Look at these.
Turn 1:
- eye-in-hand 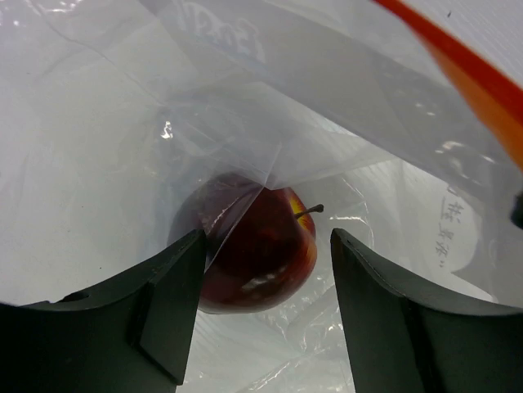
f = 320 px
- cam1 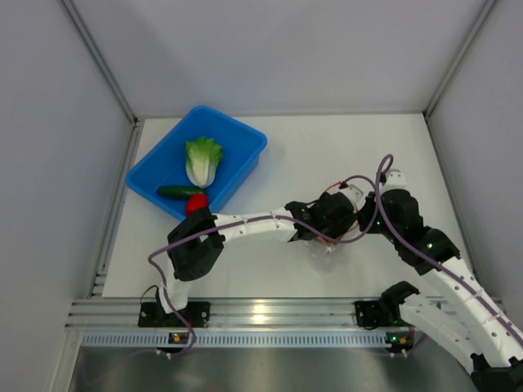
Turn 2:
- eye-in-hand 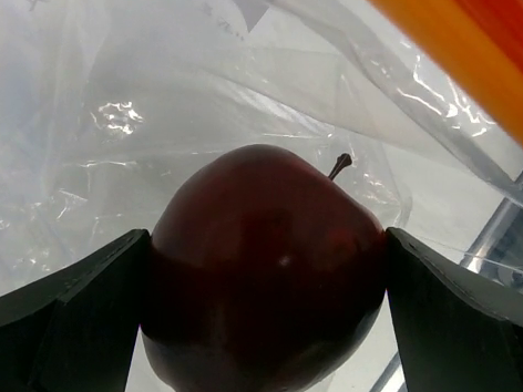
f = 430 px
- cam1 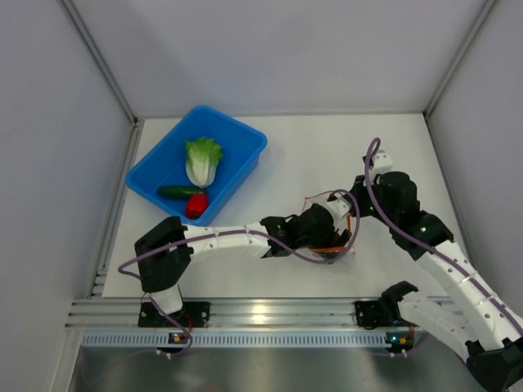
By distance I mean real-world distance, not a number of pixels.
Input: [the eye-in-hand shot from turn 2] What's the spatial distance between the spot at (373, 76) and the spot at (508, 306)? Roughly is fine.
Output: Around 20 centimetres.
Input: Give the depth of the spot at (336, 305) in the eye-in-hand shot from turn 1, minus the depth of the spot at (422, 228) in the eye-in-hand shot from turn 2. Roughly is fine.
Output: -4 centimetres.
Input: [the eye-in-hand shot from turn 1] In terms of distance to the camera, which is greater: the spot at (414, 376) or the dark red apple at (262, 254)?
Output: The dark red apple at (262, 254).
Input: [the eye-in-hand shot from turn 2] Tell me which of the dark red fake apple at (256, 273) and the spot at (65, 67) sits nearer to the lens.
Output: The dark red fake apple at (256, 273).
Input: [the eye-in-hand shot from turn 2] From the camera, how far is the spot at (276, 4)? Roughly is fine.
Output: Around 25 centimetres.
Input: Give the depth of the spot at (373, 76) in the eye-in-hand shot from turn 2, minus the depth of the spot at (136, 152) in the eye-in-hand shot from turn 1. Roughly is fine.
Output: 4 centimetres.
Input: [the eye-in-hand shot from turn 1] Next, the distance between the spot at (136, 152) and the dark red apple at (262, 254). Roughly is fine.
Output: Around 13 centimetres.
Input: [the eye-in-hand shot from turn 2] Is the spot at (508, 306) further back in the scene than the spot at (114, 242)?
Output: No.
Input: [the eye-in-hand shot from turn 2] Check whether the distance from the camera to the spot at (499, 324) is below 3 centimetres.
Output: No.
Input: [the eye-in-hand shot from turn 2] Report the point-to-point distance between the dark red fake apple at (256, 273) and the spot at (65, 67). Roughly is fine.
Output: Around 18 centimetres.
